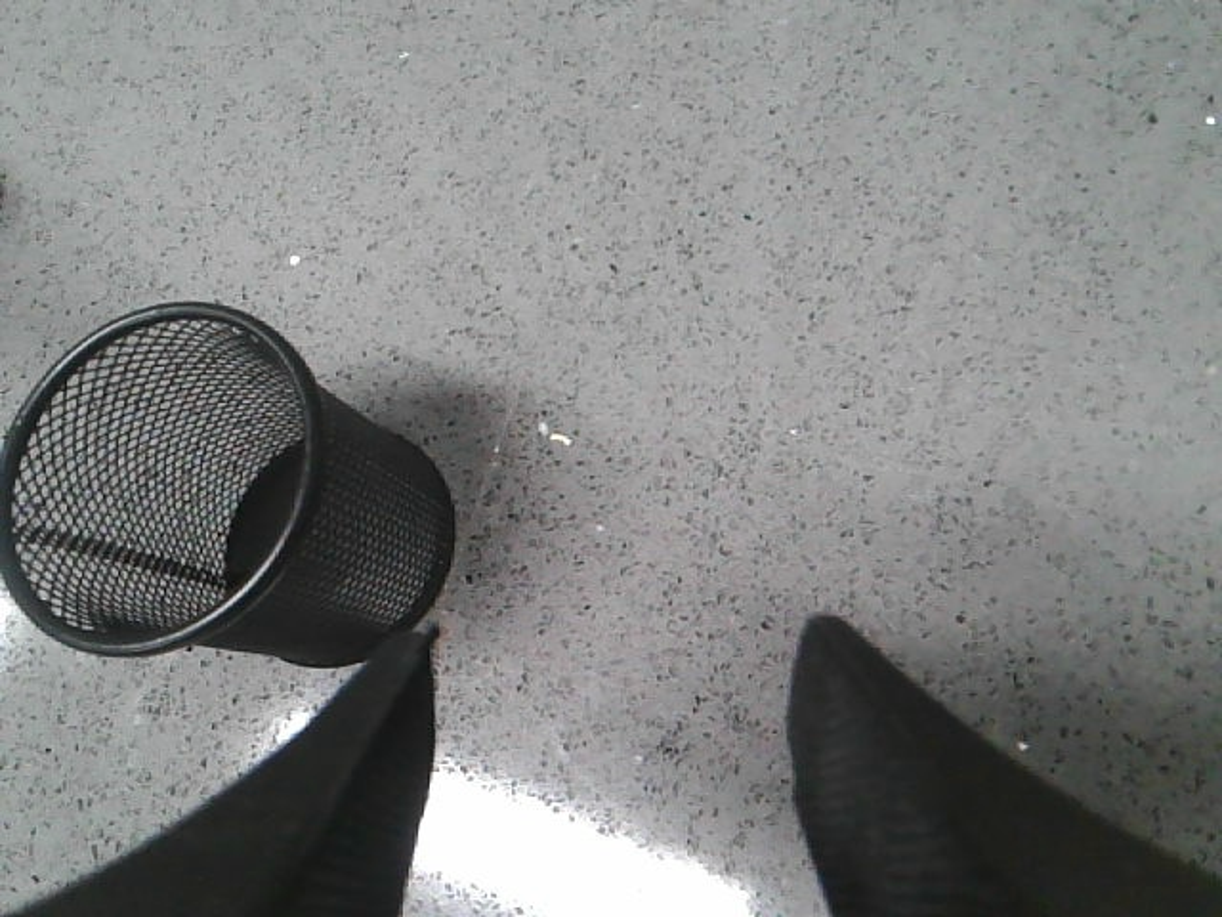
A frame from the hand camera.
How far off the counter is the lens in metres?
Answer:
~0.288 m.
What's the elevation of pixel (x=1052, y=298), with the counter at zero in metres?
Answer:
~0.000 m.
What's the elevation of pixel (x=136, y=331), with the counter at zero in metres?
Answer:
~0.091 m.
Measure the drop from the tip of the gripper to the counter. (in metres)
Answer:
~0.169 m.
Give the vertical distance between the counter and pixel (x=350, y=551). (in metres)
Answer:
~0.062 m.
